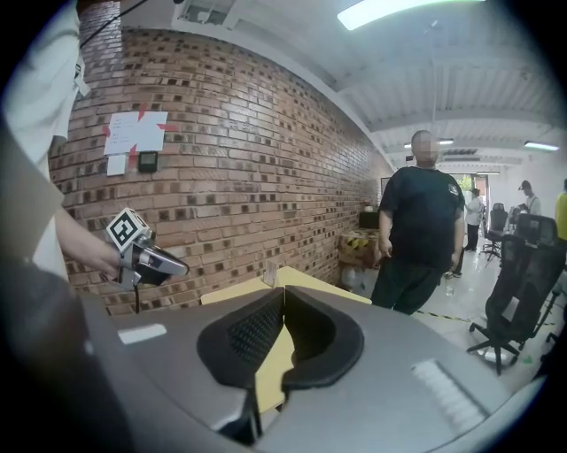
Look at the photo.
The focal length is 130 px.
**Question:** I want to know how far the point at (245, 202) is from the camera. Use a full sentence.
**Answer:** Relative to the camera, the point at (245, 202) sits at a depth of 74.3 centimetres.

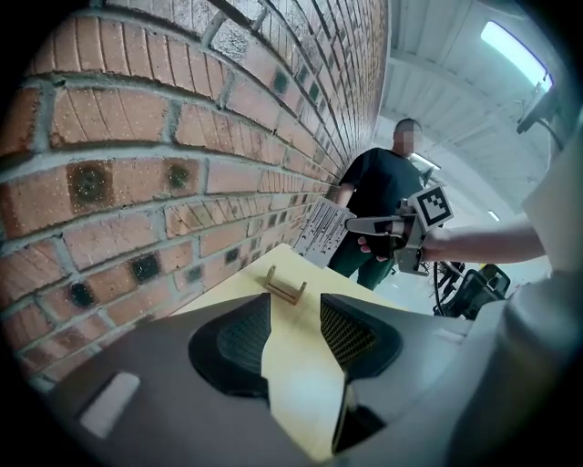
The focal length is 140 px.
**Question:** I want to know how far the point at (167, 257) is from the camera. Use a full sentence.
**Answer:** Relative to the camera, the point at (167, 257) sits at a depth of 15.8 centimetres.

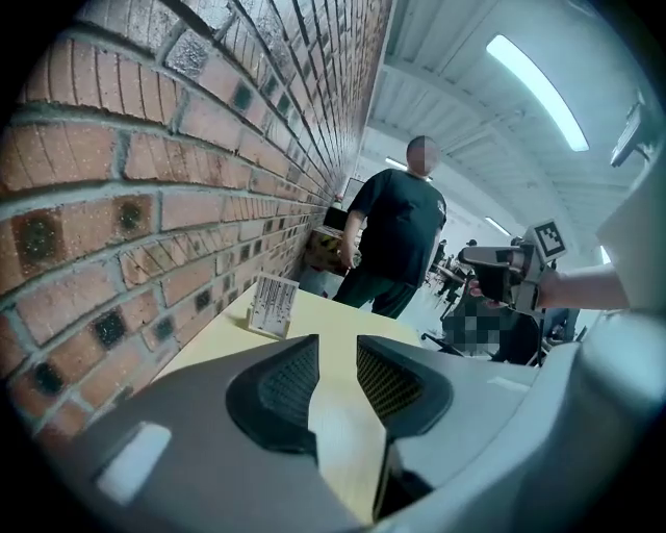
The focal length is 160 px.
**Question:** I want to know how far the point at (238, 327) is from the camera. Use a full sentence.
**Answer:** Relative to the camera, the point at (238, 327) sits at a depth of 32.1 centimetres.

